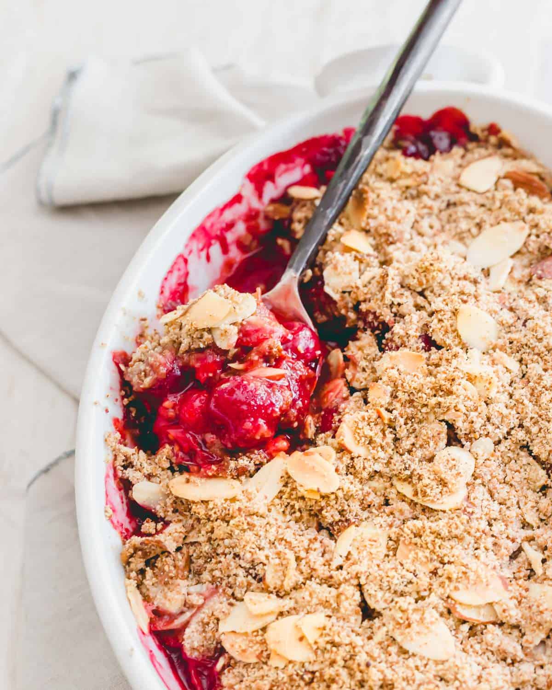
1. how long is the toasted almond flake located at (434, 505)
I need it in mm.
22 millimeters
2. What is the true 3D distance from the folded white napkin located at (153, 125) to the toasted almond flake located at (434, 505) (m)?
0.226 meters
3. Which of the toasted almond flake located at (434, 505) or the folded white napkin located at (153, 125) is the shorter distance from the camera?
the toasted almond flake
